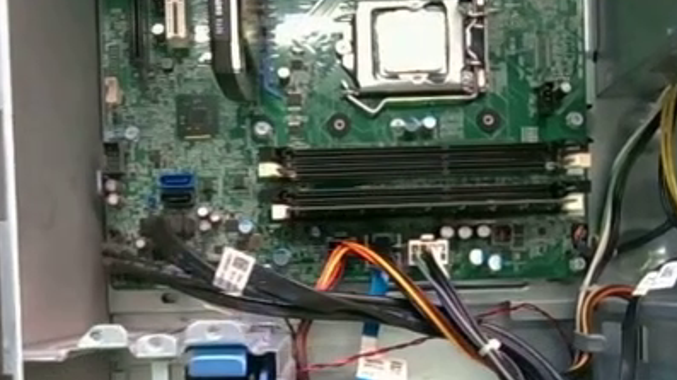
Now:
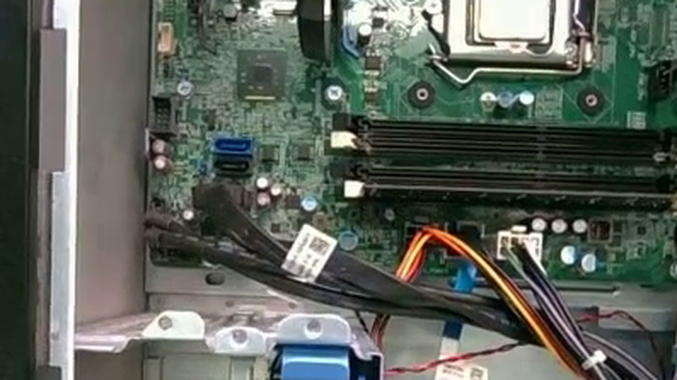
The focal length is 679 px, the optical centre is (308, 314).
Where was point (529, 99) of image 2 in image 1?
[432, 123]
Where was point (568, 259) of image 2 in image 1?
[477, 261]
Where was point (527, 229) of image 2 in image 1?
[435, 236]
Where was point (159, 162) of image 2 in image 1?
[112, 199]
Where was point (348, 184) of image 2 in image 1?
[275, 208]
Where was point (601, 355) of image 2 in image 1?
[495, 342]
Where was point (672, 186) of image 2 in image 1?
[561, 191]
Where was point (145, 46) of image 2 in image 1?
[95, 99]
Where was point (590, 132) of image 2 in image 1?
[487, 147]
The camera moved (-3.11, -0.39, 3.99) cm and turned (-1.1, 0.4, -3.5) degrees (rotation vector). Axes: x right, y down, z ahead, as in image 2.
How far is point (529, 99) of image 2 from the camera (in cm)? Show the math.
Match in image 1: (432, 123)
Lens distortion: small
Corrected for the turn = (432, 123) rotated by (1.1, -0.4, 3.5) degrees = (440, 117)
Parallax in x = 440 - 529 = -89 px
Pixels from centre = 440 - 308 = 132 px
Depth = (focal length × move right - pixels from centre × move ahead) / parallax = (679 × (-3.11) - 132 × 3.99) / (-89) = (-2111.69 - 526.68) / (-89) = -2638.37 / (-89) = 29.6 cm
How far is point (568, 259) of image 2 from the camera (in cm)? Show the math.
Match in image 1: (477, 261)
Lens distortion: small
Corrected for the turn = (477, 261) rotated by (1.1, -0.4, 3.5) degrees = (476, 258)
Parallax in x = 476 - 568 = -92 px
Pixels from centre = 476 - 308 = 168 px
Depth = (focal length × move right - pixels from centre × move ahead) / parallax = (679 × (-3.11) - 168 × 3.99) / (-92) = (-2111.69 - 670.32) / (-92) = -2782.01 / (-92) = 30.2 cm
